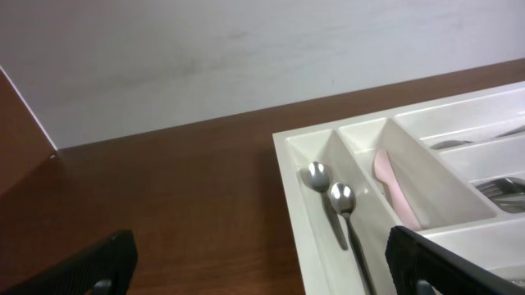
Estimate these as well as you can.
Query: How far must the arm move sideways so the gripper is aligned with the spoon seen at column 341, row 193? Tell me briefly.
Result: About 0.091 m right.
Query: How far must the arm move sideways so the gripper is aligned with the tray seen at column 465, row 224? Tell me briefly.
Result: About 0.171 m right.
Query: Along the viewing direction, how far away is the spoon seen at column 341, row 193? Tell me briefly.
Result: Somewhere near 0.310 m.
Query: Distance the end effector must still advance to draw even with the tray? Tell me briefly.
Result: Estimated 0.101 m.
